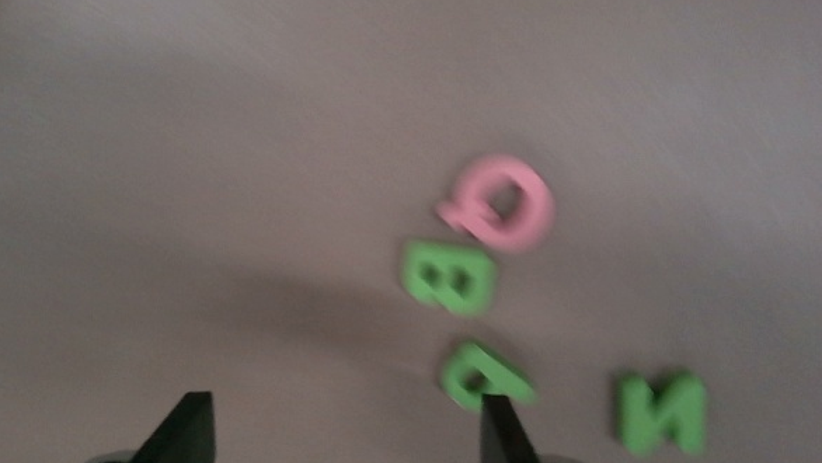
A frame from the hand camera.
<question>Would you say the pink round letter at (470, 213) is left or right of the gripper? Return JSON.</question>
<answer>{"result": "right"}</answer>
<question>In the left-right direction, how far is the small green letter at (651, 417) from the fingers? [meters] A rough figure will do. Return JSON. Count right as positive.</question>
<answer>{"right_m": 0.12}</answer>
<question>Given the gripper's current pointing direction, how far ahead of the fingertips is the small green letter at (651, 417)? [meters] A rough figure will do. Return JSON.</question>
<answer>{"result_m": 0.05}</answer>
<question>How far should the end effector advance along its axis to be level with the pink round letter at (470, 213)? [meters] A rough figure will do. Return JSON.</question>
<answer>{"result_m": 0.04}</answer>
